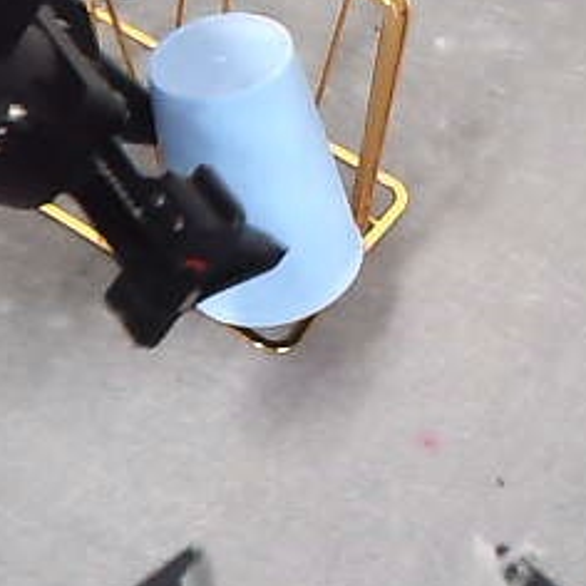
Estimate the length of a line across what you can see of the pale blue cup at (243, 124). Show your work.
Actual span ≈ 12.8 cm
Edges: (217, 16), (292, 320)
Span in the image = √((292 - 217)² + (320 - 16)²) = 313 px
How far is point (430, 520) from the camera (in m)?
0.489
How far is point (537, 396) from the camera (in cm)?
53.3
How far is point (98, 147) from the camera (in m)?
0.345
